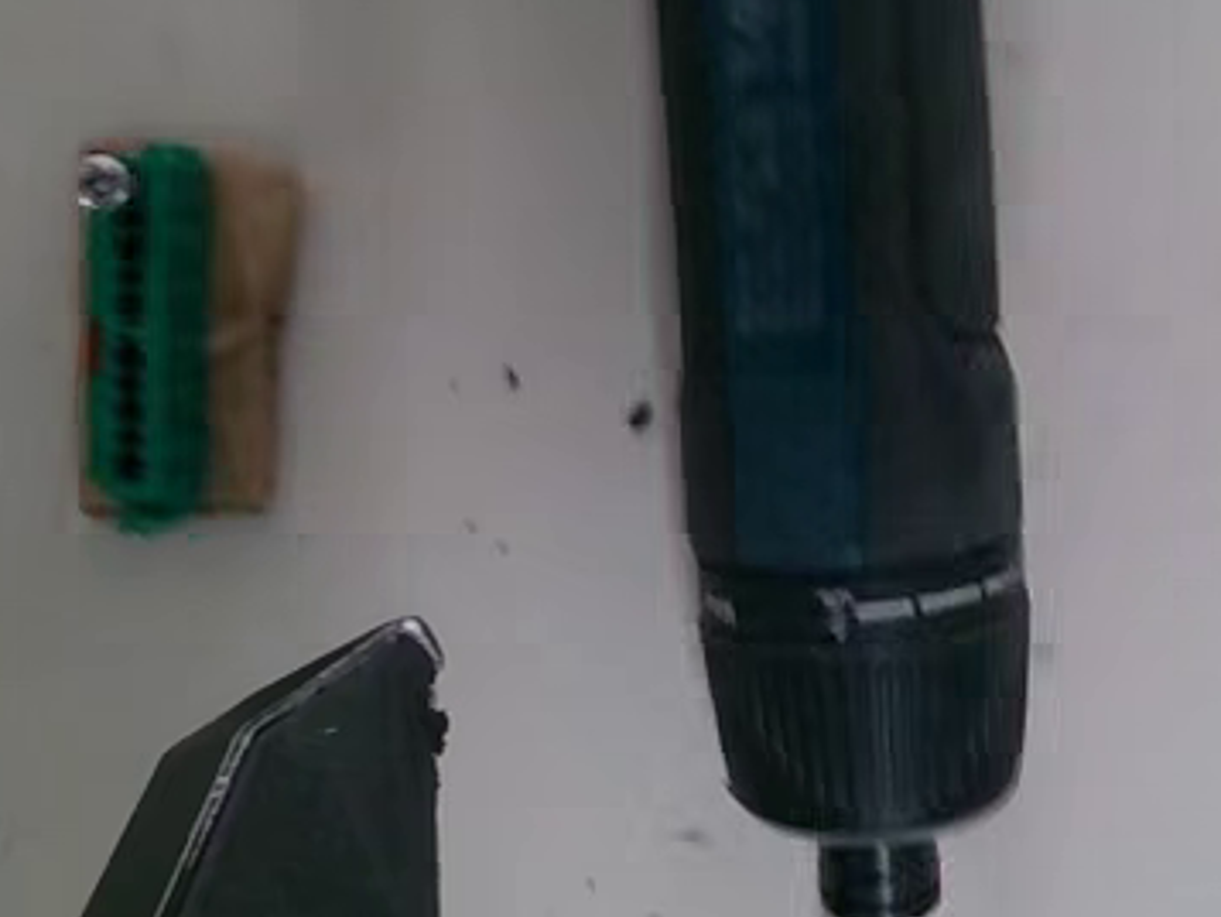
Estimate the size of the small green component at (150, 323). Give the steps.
Real size ≈ 4.7 cm
Endpoints: (150, 148), (150, 532)
Apparent size = 532 - 148 = 384 px
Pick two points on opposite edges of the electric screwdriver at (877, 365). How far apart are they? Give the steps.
Real size ≈ 3.2 cm
Endpoints: (686, 377), (1007, 358)
Apparent size = sqrt((1007 - 686)^2 + (377 - 358)^2) = 322 px
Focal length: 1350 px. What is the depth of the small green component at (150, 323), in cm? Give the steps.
Distance = focal length * real size / apparent size = 1350 * 4.7 / 384 = 16.5 cm
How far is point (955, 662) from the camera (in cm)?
13.8
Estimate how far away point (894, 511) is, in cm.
13.5
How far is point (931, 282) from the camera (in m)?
0.131
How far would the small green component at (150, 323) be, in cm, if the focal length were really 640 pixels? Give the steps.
Distance = focal length * real size / apparent size = 640 * 4.7 / 384 = 7.8 cm
